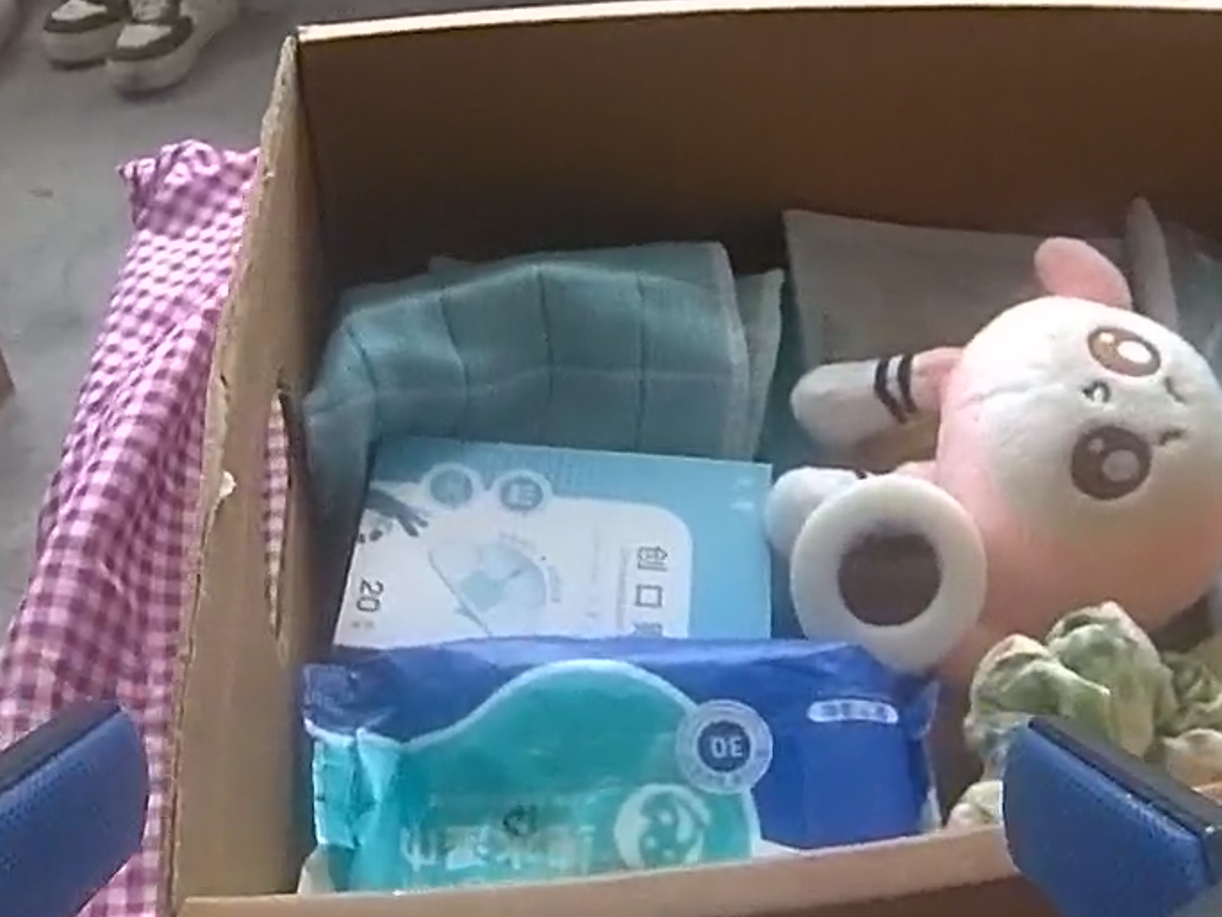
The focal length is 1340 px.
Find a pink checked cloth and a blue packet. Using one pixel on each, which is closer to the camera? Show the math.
Pink checked cloth: pixel (100, 614), depth ≈ 35.2 cm
Blue packet: pixel (516, 759), depth ≈ 28.9 cm
Depths: 28.9 < 35.2
Closer: blue packet
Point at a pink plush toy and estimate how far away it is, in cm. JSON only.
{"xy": [1081, 477], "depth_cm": 31.6}
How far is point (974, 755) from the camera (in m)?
0.301
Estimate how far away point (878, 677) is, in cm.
30.0
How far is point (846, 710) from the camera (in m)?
0.291
